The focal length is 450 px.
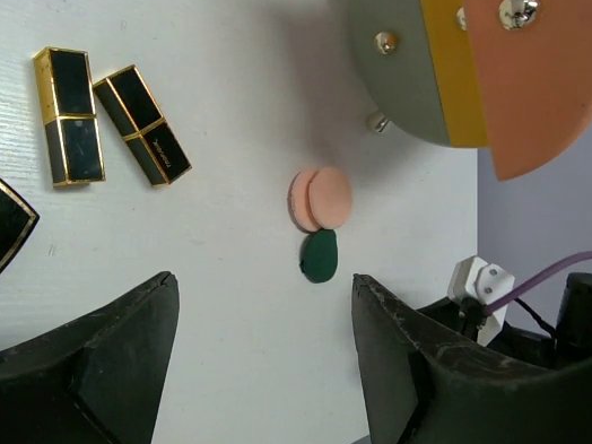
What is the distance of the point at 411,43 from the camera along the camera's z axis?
16.21 inches

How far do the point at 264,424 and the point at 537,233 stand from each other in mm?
567

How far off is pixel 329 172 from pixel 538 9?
8.14 inches

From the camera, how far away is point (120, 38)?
286 mm

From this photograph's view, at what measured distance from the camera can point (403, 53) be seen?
0.420 metres

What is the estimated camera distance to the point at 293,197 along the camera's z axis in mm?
398

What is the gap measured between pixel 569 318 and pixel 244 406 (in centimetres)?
29.7

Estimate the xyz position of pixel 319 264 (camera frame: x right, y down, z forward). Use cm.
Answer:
(2.2, 4.1, 42.2)

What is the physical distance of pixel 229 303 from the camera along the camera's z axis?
34.9 centimetres

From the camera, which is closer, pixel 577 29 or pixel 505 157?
pixel 577 29

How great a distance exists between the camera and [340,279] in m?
0.456

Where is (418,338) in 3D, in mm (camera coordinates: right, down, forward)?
(25, 24, 90)

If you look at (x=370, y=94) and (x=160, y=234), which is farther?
(x=370, y=94)

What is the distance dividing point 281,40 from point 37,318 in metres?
0.298

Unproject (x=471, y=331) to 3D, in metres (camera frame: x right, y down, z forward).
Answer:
(0.160, 0.100, 0.405)

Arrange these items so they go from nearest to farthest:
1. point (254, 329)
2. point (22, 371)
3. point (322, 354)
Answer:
point (22, 371)
point (254, 329)
point (322, 354)

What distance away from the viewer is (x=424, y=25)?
0.399 meters

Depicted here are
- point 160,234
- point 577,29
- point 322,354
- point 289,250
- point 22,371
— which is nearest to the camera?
point 22,371

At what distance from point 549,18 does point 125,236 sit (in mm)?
282

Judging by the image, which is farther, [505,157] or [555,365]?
[555,365]

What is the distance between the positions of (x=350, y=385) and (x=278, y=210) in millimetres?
211

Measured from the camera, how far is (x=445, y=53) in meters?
0.399

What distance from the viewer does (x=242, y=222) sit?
361 millimetres
